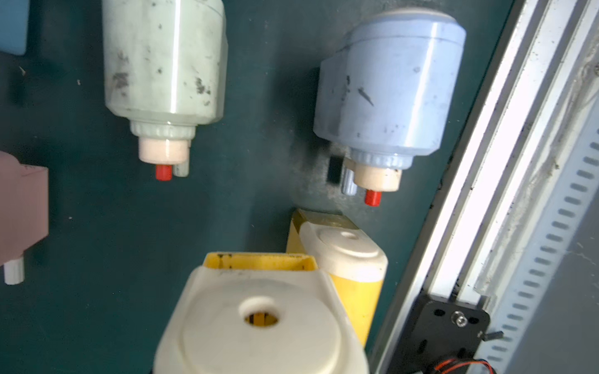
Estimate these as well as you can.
the cream-and-yellow sharpener at [259, 341] to the surface at [217, 339] dist ... 0.4 inches
the surface at [361, 113] depth ... 5.8 inches
camera range to the cream-and-yellow sharpener at [259, 341] ... 2.4 inches
camera-to-surface at [12, 218] distance ... 5.9 inches
